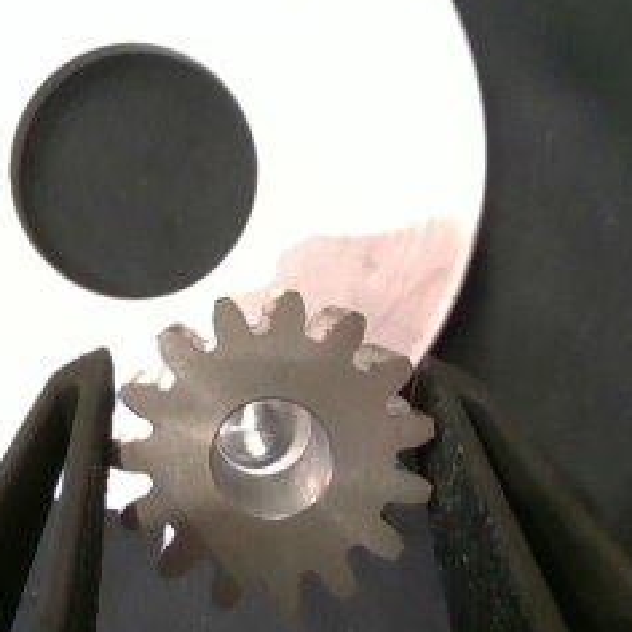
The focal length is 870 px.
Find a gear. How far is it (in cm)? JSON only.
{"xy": [277, 515], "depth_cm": 10.8}
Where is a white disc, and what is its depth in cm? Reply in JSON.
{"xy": [330, 44], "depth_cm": 16.7}
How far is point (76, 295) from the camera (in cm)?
17.6
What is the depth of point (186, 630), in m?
0.19
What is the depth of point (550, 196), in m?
0.18
